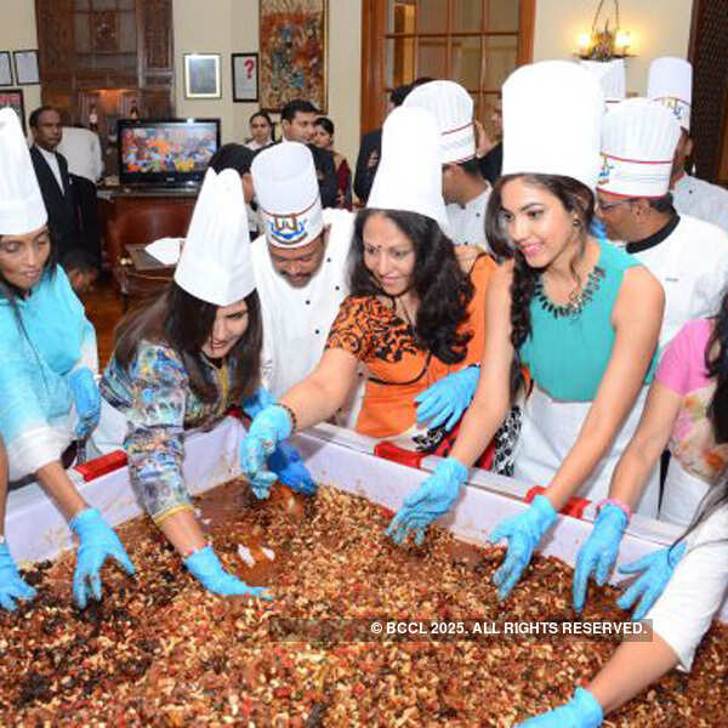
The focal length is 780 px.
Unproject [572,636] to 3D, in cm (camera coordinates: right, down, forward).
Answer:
(32, 42, 121)

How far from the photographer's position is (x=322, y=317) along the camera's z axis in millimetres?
2129

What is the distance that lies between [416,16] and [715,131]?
7.90 ft

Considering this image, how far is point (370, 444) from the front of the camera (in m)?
1.63

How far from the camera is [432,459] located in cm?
155

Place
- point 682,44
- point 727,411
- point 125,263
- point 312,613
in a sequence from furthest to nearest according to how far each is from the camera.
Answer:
point 682,44, point 125,263, point 312,613, point 727,411

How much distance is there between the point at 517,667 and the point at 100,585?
663 millimetres

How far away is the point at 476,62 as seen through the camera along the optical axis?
5.91m

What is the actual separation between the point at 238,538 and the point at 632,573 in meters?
0.71

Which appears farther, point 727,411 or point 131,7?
point 131,7

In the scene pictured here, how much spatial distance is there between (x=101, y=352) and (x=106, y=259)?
243cm

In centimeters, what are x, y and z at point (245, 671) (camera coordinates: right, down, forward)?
(-17, 44, 112)

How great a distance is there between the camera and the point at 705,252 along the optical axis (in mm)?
1924

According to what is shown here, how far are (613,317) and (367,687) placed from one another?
0.75 m

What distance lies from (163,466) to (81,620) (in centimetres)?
27

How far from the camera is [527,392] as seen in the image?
1678mm

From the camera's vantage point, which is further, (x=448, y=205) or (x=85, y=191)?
(x=85, y=191)

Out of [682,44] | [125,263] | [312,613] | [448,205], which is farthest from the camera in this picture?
[682,44]

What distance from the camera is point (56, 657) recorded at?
3.78 ft

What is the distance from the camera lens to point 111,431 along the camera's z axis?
5.86ft

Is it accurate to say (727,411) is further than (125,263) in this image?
No

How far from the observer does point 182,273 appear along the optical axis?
53.9 inches

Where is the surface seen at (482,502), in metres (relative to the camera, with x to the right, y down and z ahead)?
(0.22, 0.26, 1.44)
